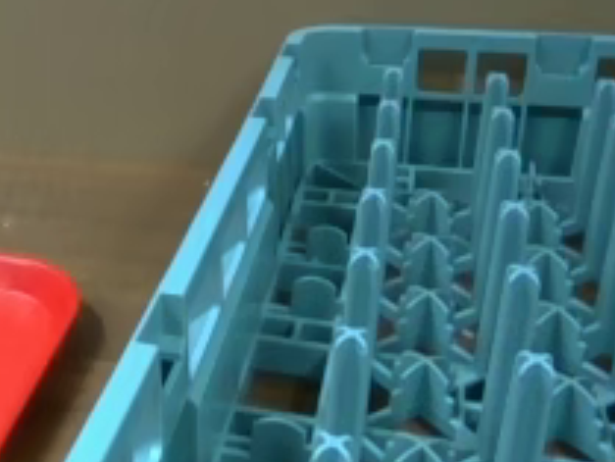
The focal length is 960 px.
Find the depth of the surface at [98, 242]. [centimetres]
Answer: ~54.0 centimetres.
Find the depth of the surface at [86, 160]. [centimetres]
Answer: ~64.2 centimetres.
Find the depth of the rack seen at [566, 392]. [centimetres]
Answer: ~39.8 centimetres.
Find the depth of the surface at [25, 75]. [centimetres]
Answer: ~62.2 centimetres.
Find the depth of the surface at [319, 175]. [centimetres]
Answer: ~59.4 centimetres.
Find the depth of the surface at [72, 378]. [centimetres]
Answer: ~42.5 centimetres.
